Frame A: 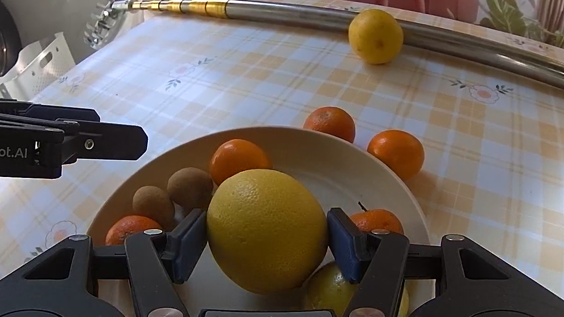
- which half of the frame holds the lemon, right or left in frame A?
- Right.
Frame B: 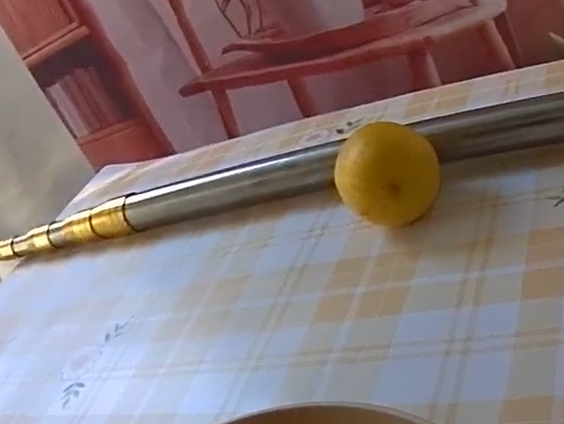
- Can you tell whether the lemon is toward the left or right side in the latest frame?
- Right.
